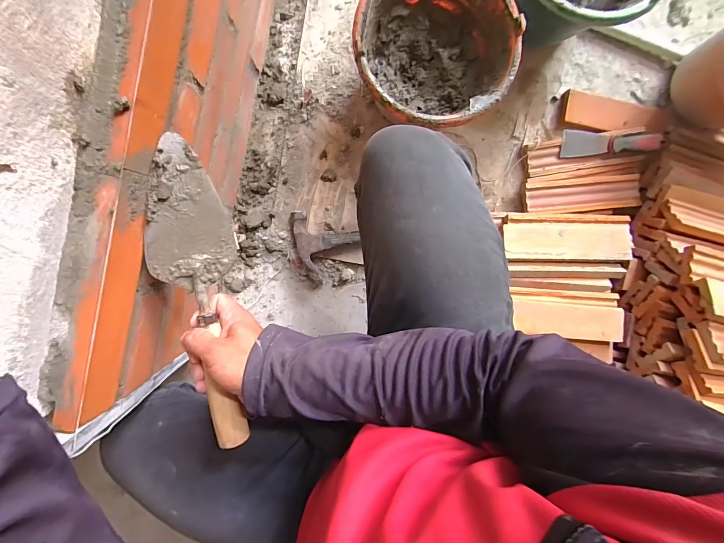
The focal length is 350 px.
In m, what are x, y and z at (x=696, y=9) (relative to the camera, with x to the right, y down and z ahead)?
(0.682, -0.535, 0.704)

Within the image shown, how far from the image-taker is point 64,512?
197 millimetres

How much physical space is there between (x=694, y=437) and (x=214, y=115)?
551 millimetres

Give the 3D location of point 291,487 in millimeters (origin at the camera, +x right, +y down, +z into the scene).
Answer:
(-83, 255, 407)

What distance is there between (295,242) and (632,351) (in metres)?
0.61

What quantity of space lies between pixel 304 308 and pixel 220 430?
0.34m

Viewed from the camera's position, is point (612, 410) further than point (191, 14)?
No

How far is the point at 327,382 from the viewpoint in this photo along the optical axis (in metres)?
0.31

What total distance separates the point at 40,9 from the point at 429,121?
41.7cm

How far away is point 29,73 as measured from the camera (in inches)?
9.07

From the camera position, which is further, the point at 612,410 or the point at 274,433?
the point at 274,433

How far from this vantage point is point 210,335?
33.2 cm

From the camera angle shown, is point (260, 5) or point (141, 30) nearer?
point (141, 30)

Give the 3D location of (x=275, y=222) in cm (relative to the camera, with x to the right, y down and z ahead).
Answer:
(-16.1, -9.1, 64.3)

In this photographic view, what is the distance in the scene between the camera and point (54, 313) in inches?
11.53

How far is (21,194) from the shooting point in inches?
9.61

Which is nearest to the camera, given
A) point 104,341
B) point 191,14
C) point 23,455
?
point 23,455

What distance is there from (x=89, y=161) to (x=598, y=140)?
781 millimetres

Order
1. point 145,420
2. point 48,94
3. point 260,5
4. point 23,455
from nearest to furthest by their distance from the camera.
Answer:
point 23,455 < point 48,94 < point 145,420 < point 260,5

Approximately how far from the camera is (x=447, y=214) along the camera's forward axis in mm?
359

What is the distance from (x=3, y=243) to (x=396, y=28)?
58.7 cm

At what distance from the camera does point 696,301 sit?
51.1 cm

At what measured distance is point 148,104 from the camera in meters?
0.31
